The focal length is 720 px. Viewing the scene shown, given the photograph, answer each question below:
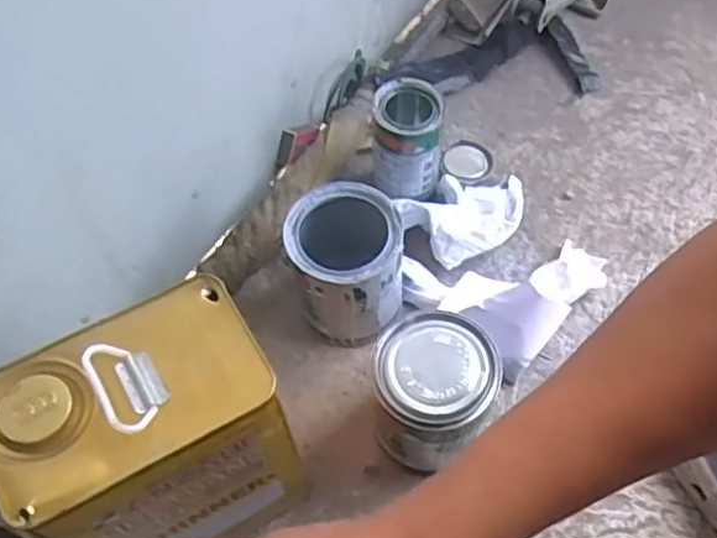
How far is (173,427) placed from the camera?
43.9 centimetres

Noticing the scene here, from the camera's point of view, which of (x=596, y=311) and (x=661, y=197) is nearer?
(x=596, y=311)

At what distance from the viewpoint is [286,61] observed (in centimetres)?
75.6

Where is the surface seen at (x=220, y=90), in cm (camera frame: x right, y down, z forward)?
(-13.3, -17.2, 72.5)

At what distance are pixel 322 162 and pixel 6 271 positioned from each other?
362 millimetres

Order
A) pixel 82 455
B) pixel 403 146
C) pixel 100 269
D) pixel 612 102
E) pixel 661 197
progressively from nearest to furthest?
pixel 82 455 → pixel 100 269 → pixel 403 146 → pixel 661 197 → pixel 612 102

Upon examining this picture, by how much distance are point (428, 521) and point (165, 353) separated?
0.254 metres

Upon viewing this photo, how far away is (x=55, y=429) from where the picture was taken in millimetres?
443

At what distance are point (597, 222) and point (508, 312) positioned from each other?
0.224 meters

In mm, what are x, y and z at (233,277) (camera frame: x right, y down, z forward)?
(-126, 9, 744)

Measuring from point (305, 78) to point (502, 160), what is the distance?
9.62 inches

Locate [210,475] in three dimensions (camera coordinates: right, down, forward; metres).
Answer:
(-0.101, 0.141, 0.498)

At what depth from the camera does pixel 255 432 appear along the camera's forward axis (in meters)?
0.477

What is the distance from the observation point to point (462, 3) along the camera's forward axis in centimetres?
93.7

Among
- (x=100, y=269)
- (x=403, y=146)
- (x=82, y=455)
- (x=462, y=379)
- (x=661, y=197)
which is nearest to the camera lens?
(x=82, y=455)

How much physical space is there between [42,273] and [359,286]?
0.250 metres

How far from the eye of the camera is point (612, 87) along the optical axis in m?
0.919

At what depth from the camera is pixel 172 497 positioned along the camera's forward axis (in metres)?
0.493

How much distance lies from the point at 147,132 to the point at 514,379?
0.422 metres

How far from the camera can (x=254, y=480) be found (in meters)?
0.548

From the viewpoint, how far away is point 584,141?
870 millimetres

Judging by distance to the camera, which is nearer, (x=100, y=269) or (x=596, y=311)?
(x=100, y=269)

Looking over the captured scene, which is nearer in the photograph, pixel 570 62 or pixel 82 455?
pixel 82 455
